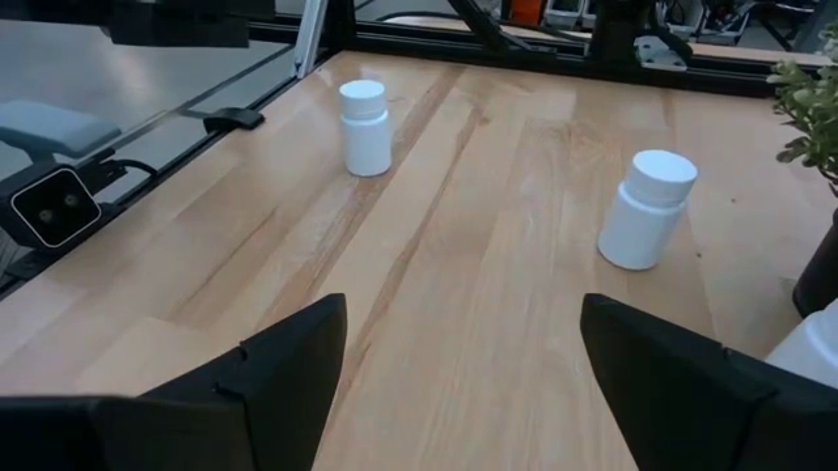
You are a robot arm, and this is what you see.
If the plant is towed to the right on screen, is it being pulled toward the bottle located at [650, 202]?
no
Is pulling the plant to the right in the photo a way to move it away from the white cap located at [362, 92]?
yes
If the camera were pointing due north, would the white cap located at [362, 92] be east or west of the bottle located at [650, 202]?
west
By the rule that equal-sized things look smaller with distance, which of two equal-sized objects at these positions would seem smallest, the white cap located at [362, 92] or the plant?
the white cap
